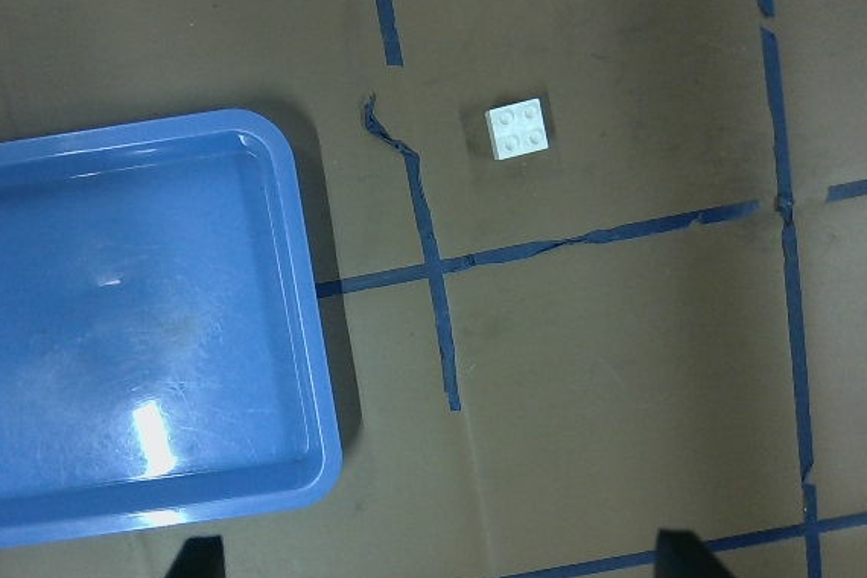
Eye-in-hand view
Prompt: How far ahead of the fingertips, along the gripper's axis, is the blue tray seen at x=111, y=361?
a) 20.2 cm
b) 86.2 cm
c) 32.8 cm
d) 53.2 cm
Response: c

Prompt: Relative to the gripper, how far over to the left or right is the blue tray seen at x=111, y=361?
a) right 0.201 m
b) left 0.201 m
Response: b

